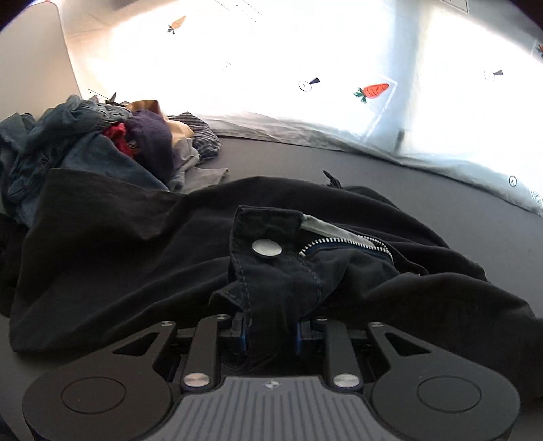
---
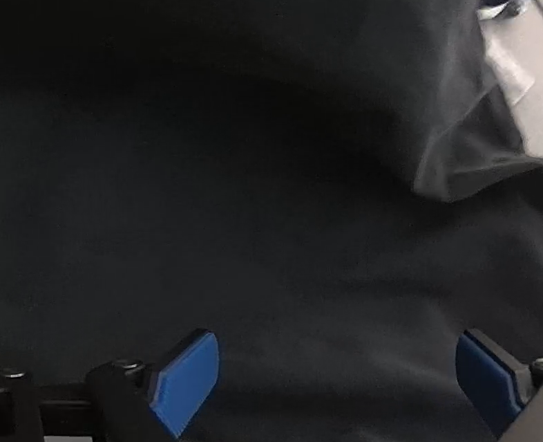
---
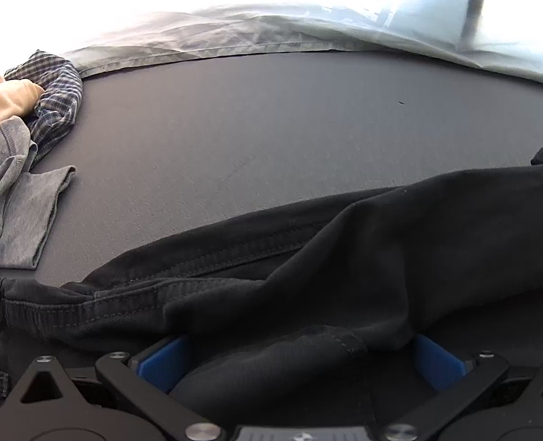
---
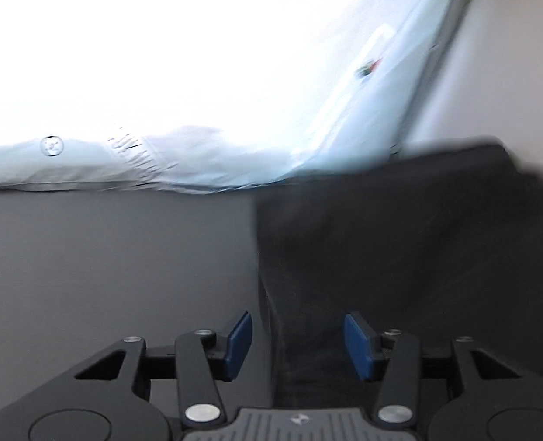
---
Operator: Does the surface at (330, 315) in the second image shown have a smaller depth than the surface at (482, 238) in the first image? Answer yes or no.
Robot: yes
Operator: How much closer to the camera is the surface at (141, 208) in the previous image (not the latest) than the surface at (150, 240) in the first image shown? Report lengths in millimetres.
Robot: 79 millimeters
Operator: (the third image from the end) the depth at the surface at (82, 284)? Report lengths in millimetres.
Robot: ~160 millimeters
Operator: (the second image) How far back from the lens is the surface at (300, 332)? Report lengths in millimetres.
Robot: ~179 millimeters
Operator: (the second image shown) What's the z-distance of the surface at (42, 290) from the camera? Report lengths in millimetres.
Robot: ~155 millimeters
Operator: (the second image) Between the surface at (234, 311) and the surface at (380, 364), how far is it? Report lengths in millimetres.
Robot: ~55 millimeters
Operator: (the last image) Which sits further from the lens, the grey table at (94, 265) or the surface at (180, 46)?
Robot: the surface at (180, 46)
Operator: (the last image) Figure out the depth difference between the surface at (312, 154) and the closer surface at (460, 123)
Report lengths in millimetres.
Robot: ~142 millimeters
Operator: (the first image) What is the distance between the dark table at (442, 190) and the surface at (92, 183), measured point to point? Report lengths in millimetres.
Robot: ~619 millimeters
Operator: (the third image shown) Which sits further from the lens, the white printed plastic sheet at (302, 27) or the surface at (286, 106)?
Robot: the white printed plastic sheet at (302, 27)
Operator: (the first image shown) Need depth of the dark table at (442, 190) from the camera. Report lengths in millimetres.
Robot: ~439 millimeters
